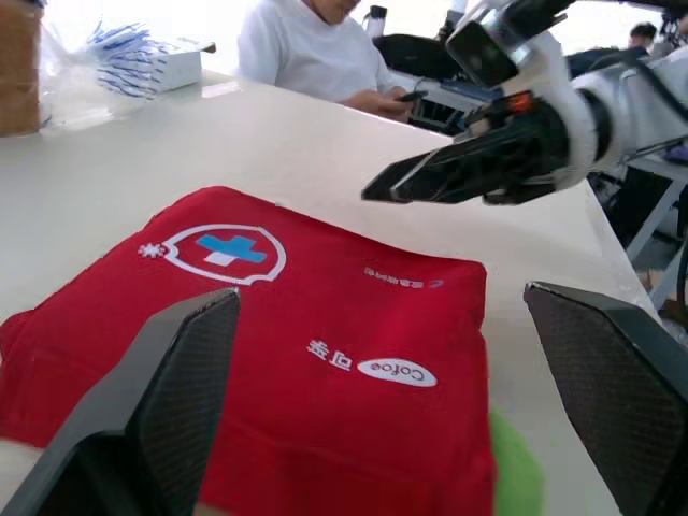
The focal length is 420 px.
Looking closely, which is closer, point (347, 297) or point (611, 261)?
point (347, 297)

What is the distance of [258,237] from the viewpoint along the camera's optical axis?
246 millimetres

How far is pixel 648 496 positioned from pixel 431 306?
161 mm

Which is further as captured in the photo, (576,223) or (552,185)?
(576,223)

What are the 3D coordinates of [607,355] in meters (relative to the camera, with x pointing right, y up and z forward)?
(0.045, -0.016, 0.071)

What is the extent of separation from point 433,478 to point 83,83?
1.824 feet

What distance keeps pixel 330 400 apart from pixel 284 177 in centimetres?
30.2

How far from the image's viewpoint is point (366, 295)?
0.23 metres

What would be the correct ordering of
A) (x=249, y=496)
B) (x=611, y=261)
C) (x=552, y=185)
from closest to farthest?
(x=249, y=496) → (x=552, y=185) → (x=611, y=261)

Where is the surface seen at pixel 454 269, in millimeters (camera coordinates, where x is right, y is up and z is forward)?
(67, -6, 258)

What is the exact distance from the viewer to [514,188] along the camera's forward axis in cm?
25.8

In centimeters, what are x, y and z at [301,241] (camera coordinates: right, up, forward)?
(-2.5, 1.0, 25.3)

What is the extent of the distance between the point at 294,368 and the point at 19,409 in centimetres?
10.0

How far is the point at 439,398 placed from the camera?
0.17m

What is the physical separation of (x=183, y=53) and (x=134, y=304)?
53.7cm

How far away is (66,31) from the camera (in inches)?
18.03

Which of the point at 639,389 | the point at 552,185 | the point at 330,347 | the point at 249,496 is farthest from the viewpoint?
the point at 552,185

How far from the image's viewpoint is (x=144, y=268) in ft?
0.67

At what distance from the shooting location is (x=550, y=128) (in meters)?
0.24

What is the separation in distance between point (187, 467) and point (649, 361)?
7.5 centimetres

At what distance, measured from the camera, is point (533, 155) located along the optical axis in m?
0.24

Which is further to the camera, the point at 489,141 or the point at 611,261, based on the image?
the point at 611,261

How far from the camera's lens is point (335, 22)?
1.05 metres
